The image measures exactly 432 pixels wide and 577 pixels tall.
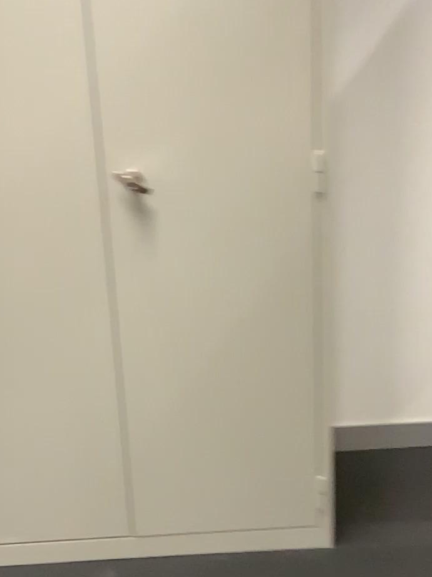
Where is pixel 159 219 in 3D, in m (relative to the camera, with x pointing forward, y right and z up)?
(2.20, -0.12, 0.15)

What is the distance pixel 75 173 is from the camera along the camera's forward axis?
216cm

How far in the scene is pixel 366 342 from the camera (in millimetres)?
2885

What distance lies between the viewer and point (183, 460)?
240cm

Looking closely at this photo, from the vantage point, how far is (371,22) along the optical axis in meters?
2.59

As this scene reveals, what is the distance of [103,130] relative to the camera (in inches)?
84.1

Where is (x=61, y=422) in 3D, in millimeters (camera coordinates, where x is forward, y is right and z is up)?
(2354, -367, -318)

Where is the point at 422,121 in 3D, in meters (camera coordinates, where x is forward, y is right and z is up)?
(2.68, 0.56, 0.45)

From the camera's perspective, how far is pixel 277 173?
2.17 metres

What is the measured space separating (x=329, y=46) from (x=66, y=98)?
81 centimetres

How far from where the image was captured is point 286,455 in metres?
2.38

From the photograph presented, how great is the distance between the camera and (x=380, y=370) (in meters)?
2.92

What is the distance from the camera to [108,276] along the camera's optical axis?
2241 mm
